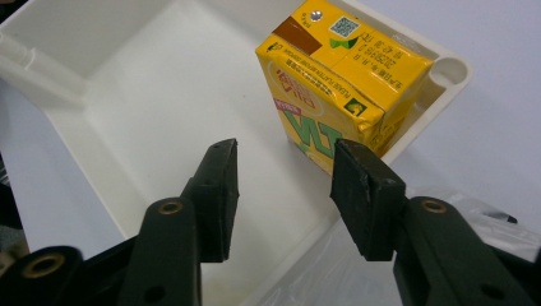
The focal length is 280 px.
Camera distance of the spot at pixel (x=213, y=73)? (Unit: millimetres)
261 mm
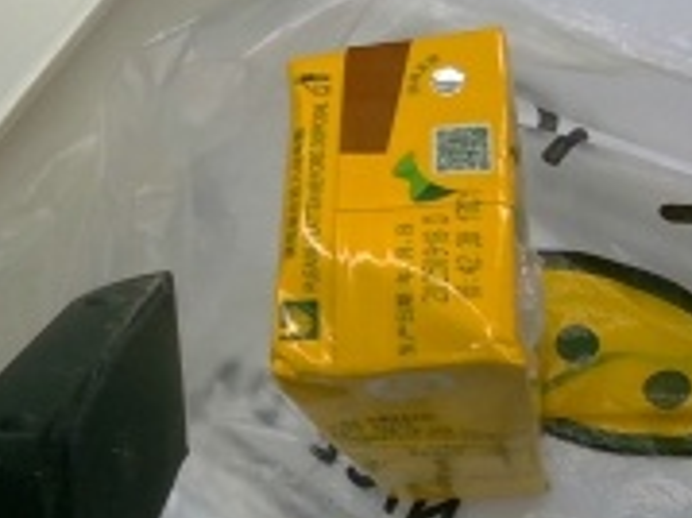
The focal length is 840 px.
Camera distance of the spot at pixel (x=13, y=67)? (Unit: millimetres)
329 mm
